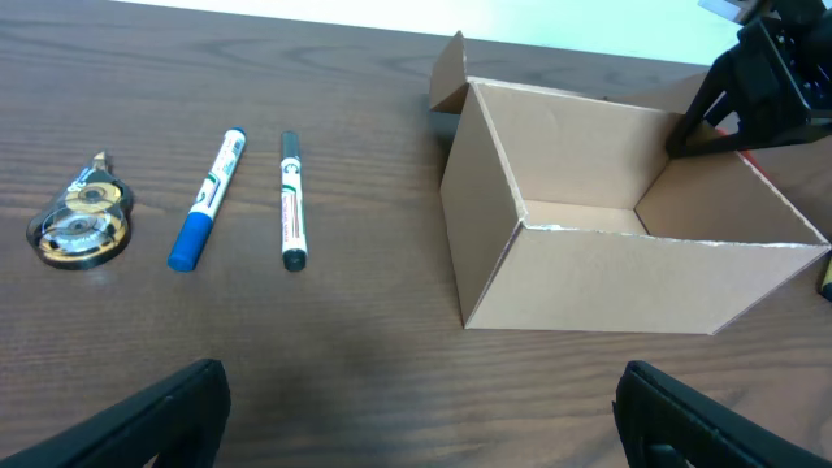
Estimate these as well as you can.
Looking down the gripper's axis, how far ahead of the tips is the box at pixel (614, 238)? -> Roughly 12.1cm.
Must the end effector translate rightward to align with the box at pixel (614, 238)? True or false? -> True.
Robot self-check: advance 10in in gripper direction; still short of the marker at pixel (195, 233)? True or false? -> False.
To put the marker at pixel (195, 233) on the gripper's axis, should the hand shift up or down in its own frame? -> Down.
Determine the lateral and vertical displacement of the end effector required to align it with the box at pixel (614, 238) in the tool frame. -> Right: 10.0cm; down: 2.3cm.
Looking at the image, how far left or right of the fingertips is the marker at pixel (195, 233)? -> Left: 13.9cm.
